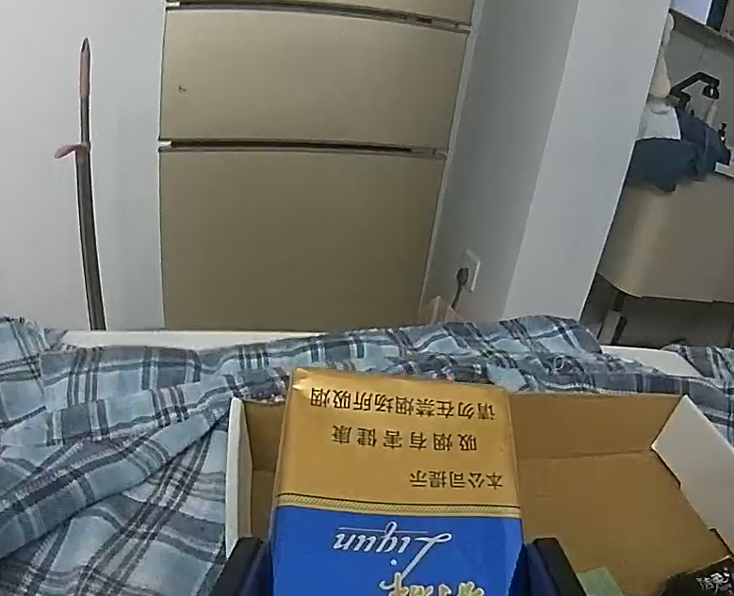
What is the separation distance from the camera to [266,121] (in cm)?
95.8

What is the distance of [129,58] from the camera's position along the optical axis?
1.255m

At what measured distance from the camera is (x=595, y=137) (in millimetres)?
1200

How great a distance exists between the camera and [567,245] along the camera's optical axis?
1.321 meters

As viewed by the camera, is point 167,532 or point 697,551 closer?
point 167,532

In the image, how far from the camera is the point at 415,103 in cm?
100.1

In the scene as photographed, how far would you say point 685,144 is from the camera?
120.5 centimetres

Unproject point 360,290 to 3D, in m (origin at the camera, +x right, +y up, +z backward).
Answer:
(-0.013, 0.015, -1.148)

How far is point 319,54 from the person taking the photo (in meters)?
0.924

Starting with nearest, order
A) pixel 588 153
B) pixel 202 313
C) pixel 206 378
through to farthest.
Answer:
pixel 206 378, pixel 202 313, pixel 588 153

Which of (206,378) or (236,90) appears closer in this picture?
(206,378)

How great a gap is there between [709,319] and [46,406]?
235.8cm

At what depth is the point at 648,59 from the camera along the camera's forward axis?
1130 millimetres

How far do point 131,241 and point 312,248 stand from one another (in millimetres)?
657

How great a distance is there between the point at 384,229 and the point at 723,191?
92.9 cm

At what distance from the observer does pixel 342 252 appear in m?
1.103

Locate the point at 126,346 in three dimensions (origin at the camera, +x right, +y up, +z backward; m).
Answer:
(-0.140, -0.024, -0.317)

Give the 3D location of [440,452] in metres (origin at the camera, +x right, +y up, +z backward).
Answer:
(0.015, -0.032, -0.118)

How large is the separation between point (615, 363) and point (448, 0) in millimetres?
792

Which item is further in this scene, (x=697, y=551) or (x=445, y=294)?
(x=445, y=294)

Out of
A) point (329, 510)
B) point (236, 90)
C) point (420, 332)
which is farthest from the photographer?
point (236, 90)

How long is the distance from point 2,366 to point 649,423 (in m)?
0.367

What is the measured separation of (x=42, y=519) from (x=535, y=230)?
1.229 metres
